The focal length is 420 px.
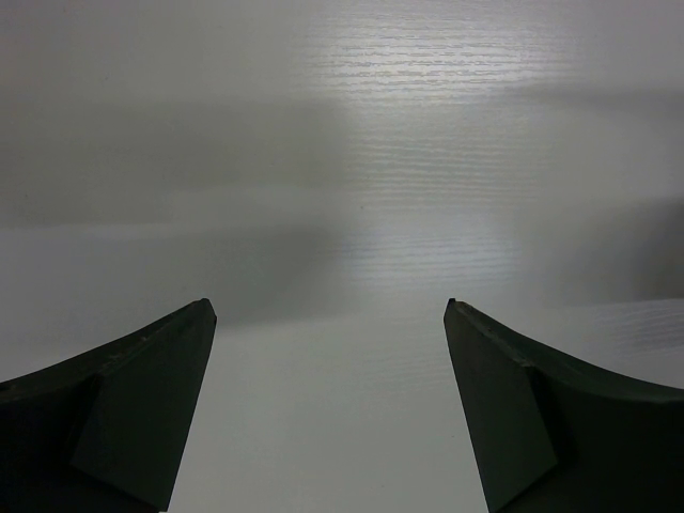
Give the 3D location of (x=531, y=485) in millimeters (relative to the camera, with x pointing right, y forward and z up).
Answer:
(37, 82, -45)

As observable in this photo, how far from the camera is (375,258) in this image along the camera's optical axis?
0.202m

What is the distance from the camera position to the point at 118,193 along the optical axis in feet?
0.550

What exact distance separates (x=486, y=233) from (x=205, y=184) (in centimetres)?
13.4

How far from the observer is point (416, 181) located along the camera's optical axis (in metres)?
0.189

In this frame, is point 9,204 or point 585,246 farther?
point 585,246

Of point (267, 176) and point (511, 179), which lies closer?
point (267, 176)

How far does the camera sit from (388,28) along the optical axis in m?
0.159

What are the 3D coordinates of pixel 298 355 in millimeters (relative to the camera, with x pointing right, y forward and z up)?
(-25, 219, -51)

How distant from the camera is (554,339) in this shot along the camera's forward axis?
250 millimetres

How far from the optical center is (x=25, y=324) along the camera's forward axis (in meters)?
0.184

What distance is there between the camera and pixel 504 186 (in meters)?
0.198

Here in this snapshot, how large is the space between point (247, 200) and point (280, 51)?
0.197ft

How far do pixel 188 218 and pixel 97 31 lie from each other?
0.239 feet

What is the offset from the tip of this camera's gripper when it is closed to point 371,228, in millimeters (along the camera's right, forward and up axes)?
(18, 46, 32)

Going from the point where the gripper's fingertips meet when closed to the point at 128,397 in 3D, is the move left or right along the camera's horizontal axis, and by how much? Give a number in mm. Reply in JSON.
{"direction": "left", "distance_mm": 41}

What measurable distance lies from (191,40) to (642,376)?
331mm

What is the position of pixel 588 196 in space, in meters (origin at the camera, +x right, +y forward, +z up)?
(0.122, 0.209, 0.031)

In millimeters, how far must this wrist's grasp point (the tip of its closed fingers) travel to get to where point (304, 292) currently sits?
56

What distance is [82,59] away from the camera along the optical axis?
146mm

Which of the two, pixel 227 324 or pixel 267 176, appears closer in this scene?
pixel 267 176

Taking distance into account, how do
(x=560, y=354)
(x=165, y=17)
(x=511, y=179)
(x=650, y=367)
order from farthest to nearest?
(x=650, y=367) > (x=511, y=179) > (x=165, y=17) > (x=560, y=354)

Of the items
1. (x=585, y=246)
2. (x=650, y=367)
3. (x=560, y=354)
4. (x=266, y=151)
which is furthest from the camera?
(x=650, y=367)

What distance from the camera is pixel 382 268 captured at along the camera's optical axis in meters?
0.206

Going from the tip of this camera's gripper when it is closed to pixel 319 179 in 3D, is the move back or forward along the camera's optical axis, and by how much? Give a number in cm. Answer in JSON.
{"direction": "forward", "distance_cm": 3.1}

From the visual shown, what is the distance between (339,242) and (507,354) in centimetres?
11.3

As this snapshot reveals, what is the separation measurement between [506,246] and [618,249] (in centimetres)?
6.9
